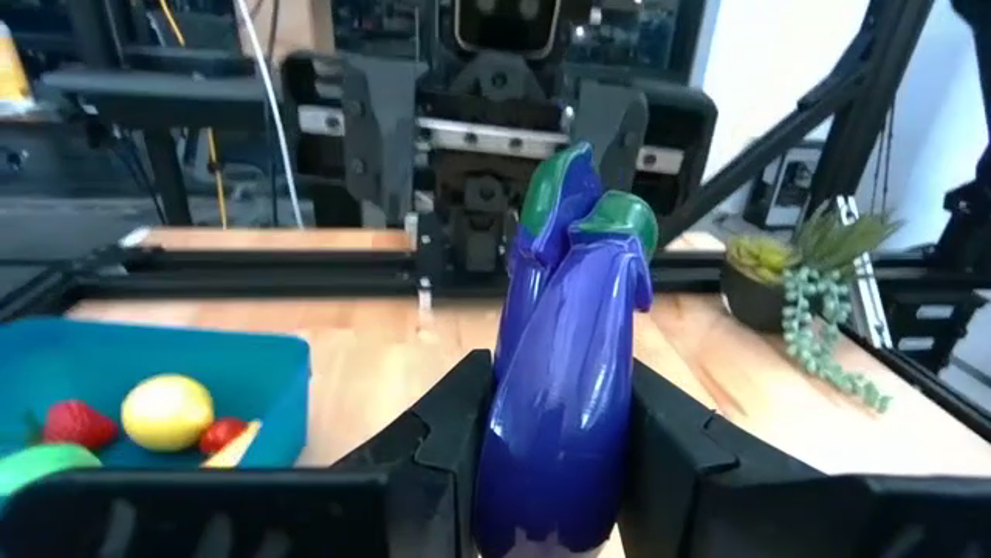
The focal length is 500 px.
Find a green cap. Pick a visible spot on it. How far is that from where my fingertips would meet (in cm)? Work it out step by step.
Where the fingertips would meet: at (546, 371), depth: about 11.0 cm
Green cap: at (621, 214), depth: about 9.2 cm
Forward = object depth - fingertip depth = 9.2 - 11.0 = -1.8 cm
Right of the fingertips: about 1.2 cm
Down from the fingertips: about -3.2 cm
Distance = sqrt(forward^2 + right^2 + down^2) = sqrt((-1.8)^2 + 1.2^2 + (-3.2)^2) = 3.9 cm
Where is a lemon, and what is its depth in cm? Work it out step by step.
Position in the image: (166, 408)
Opposite edges: (167, 374), (167, 450)
Span in the image = 450 - 374 = 76 px
Physical span: about 4.3 cm
Distance = focal length * physical span / span in the image = 500 * 4.3 / 76 = 28.3 cm
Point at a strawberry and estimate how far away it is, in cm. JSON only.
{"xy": [78, 425], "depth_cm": 28.1}
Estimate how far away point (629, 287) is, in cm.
8.3
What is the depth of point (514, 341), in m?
0.08
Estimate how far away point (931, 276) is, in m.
0.57
